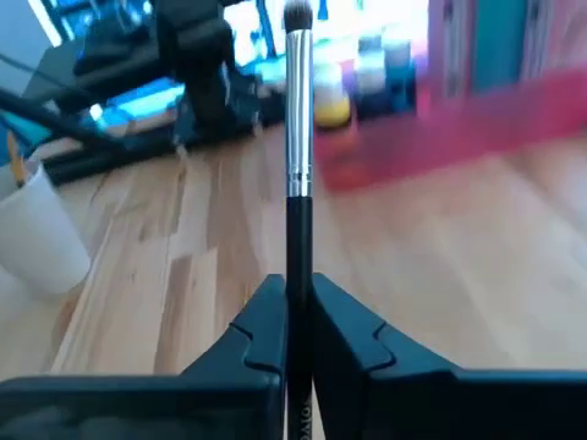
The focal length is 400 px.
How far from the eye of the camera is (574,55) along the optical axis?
12.83 inches

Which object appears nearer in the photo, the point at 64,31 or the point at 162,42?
the point at 162,42

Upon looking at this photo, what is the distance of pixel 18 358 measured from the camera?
30.4 centimetres

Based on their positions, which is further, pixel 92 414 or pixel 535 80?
pixel 535 80

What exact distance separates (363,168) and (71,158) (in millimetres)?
433

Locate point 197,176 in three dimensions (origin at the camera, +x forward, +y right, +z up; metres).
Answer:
(0.467, -0.115, 0.052)

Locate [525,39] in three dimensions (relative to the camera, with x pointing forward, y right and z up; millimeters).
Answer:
(345, 192, 150)

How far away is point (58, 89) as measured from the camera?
700 millimetres

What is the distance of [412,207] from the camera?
0.344 meters

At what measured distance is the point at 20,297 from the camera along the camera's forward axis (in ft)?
1.191

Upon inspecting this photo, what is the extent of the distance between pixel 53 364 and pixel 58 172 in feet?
1.089

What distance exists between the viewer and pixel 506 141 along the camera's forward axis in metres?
0.364

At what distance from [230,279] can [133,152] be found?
0.972ft

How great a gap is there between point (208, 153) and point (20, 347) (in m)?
0.300

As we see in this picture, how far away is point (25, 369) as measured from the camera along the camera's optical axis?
294mm

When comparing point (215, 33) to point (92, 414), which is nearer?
point (92, 414)

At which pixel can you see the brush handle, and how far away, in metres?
[299, 245], 0.090 metres

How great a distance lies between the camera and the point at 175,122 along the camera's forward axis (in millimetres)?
547
